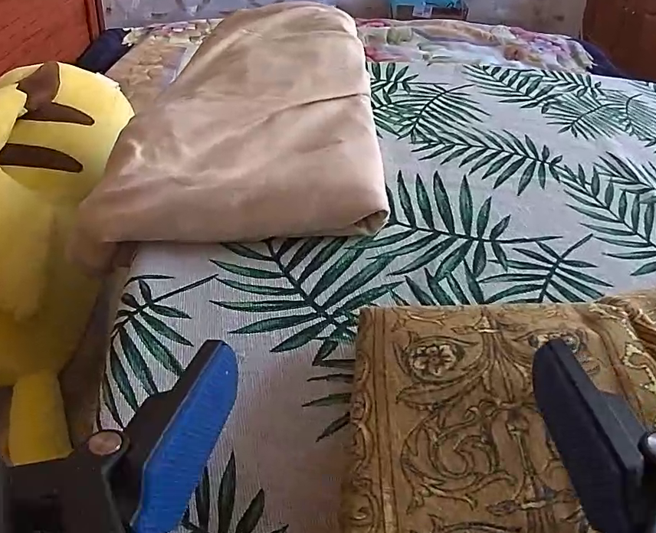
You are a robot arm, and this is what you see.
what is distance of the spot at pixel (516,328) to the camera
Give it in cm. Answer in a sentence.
The depth of the spot at pixel (516,328) is 15.5 centimetres.
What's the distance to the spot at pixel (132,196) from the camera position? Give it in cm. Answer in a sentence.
The estimated depth of the spot at pixel (132,196) from the camera is 23.2 centimetres.
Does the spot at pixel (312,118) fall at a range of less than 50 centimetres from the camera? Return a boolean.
true
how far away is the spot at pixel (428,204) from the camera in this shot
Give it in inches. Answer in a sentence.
Along the camera's viewing axis, the spot at pixel (428,204) is 10.2 inches out.
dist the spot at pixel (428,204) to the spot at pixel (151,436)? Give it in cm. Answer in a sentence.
Measured in 3D, the distance from the spot at pixel (428,204) to the spot at pixel (151,436) is 21.1 centimetres.
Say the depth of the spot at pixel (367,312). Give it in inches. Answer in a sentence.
Looking through the camera, the spot at pixel (367,312) is about 6.9 inches away.
